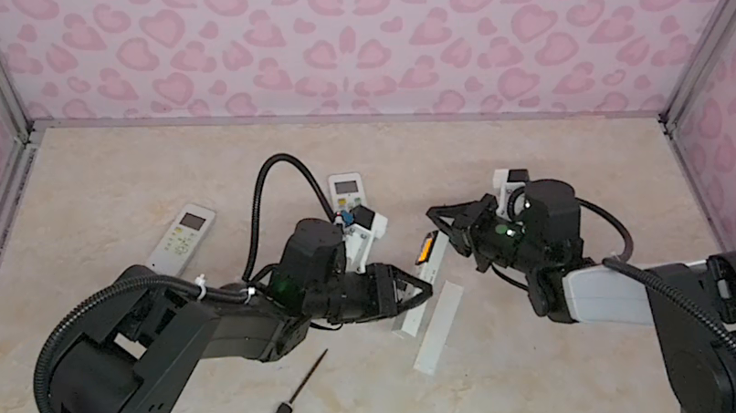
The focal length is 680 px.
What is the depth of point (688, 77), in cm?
119.5
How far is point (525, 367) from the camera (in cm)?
93.6
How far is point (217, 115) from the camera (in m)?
1.25
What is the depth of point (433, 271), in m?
0.91
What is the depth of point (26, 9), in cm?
107.6
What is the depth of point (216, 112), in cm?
124.9
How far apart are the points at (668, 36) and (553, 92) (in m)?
0.20
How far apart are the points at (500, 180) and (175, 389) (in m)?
0.57
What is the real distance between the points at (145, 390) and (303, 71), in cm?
75.8
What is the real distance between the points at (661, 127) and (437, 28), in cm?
47.0
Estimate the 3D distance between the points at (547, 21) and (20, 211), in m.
0.92
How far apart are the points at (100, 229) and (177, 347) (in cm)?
59.5
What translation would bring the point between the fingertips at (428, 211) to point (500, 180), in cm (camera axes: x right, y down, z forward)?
9.5, -4.3, -3.3
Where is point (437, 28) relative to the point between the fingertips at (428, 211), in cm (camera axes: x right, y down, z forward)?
4.0, -29.4, 14.5
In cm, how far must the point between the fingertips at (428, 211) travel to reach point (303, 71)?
35.5
